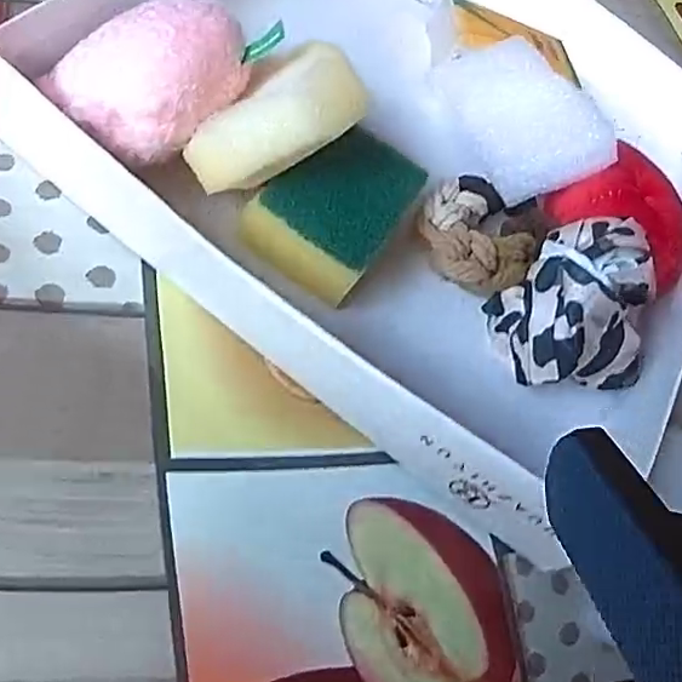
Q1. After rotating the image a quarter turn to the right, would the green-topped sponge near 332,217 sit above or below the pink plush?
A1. Below.

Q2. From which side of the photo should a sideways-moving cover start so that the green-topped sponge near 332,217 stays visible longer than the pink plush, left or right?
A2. Left.

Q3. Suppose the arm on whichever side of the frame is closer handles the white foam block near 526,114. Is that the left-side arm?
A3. No.

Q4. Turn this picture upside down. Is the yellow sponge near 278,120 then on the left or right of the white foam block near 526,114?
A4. Right.

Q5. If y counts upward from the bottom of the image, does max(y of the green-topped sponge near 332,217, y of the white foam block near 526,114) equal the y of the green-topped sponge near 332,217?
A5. No.

